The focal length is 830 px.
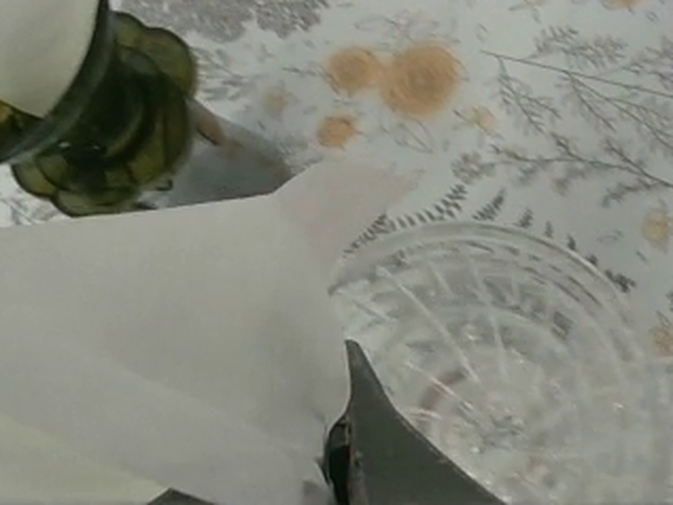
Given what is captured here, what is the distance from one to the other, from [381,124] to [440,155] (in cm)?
4.1

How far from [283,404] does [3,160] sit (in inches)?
8.86

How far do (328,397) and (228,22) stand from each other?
0.447 metres

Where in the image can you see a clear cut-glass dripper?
(555,355)

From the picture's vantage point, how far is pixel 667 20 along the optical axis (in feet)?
1.428

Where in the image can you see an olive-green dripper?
(77, 122)

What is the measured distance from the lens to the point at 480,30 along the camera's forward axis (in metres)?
0.468

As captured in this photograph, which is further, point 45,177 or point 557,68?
point 557,68

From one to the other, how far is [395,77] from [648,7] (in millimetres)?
140

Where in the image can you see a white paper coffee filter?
(24,334)

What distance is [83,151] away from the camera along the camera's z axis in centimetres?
36.0

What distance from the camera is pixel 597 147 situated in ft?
1.411

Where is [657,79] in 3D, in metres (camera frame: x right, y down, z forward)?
(0.166, -0.089, 0.429)

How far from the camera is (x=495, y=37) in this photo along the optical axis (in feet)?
1.522

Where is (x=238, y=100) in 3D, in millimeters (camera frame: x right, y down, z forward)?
(-59, -92, 507)

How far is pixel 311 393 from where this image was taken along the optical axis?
0.116 meters

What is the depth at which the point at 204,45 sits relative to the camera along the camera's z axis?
525mm

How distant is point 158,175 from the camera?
35.1cm
